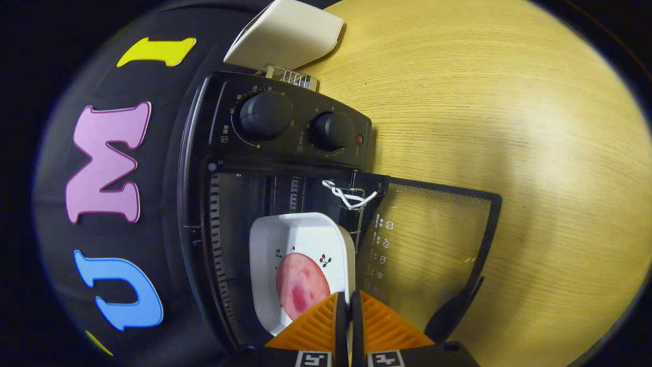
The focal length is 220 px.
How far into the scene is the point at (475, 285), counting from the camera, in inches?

About 5.9 inches.

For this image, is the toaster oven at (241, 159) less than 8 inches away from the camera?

Yes.

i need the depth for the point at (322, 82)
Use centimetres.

About 33.4 centimetres.

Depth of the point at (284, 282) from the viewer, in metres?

About 0.207 metres.

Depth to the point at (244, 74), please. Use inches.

About 4.9 inches.

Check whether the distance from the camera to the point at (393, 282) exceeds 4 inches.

Yes.

